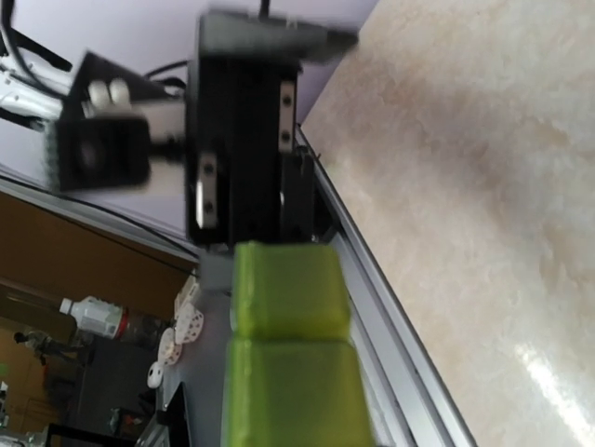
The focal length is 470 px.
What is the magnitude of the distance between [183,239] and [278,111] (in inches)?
25.39

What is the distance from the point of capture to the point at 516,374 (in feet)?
0.911

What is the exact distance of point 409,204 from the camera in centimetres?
43.8

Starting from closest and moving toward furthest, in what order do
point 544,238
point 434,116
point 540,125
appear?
point 544,238
point 540,125
point 434,116

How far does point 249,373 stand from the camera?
0.257 feet

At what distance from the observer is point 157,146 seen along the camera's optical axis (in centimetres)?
24.9

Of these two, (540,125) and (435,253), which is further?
(435,253)

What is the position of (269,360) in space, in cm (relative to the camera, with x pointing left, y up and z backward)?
(0.4, -2.4, -8.1)

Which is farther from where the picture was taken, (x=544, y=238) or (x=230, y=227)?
(x=544, y=238)

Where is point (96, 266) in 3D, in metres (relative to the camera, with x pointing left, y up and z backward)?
(0.617, -0.134, -1.420)

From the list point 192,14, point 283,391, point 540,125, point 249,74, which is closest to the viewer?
point 283,391

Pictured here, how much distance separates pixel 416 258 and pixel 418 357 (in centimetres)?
8.8

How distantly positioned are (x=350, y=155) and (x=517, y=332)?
1.089ft

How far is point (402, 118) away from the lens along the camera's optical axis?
19.68 inches

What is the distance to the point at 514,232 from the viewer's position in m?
0.320

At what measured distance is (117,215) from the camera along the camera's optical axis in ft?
2.556

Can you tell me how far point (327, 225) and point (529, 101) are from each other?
0.268 metres

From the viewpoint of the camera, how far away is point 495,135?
36.7 centimetres

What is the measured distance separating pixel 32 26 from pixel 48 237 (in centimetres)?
87.1

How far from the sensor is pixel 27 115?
441 mm

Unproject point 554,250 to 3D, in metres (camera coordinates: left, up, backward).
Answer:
(-0.170, -0.018, -0.285)

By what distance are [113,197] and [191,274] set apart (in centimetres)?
20.8

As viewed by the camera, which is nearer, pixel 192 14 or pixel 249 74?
pixel 249 74
